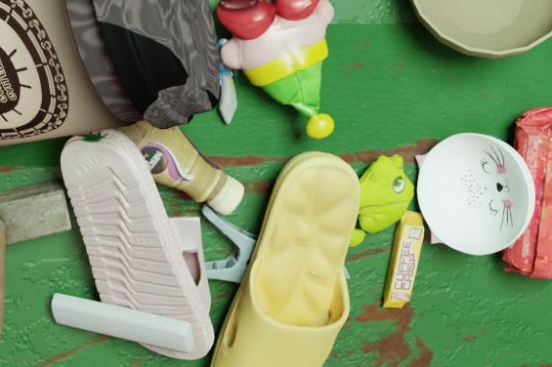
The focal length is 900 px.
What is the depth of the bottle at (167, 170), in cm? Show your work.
Edges: (129, 125), (231, 213)
Physical size parallel to the image plane ~ 11.7 cm
Size in pixels = sqrt((231 - 129)**2 + (213 - 125)**2) = 135 px
Depth = focal length * physical size / size in pixels = 900 * 11.7 / 135 = 78.0 cm
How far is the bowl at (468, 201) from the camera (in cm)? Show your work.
Edges: (476, 133), (476, 256)
Physical size parallel to the image plane ~ 11.7 cm
Size in pixels = 256 - 133 = 123 px
Depth = focal length * physical size / size in pixels = 900 * 11.7 / 123 = 85.6 cm
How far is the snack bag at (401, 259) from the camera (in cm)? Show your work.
Edges: (415, 211), (392, 308)
Physical size parallel to the image plane ~ 9.8 cm
Size in pixels = sqrt((415 - 392)**2 + (308 - 211)**2) = 100 px
Depth = focal length * physical size / size in pixels = 900 * 9.8 / 100 = 88.2 cm
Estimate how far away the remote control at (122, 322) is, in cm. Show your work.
Edges: (50, 306), (194, 339)
Physical size parallel to the image plane ~ 12.7 cm
Size in pixels = sqrt((194 - 50)**2 + (339 - 306)**2) = 148 px
Depth = focal length * physical size / size in pixels = 900 * 12.7 / 148 = 77.2 cm
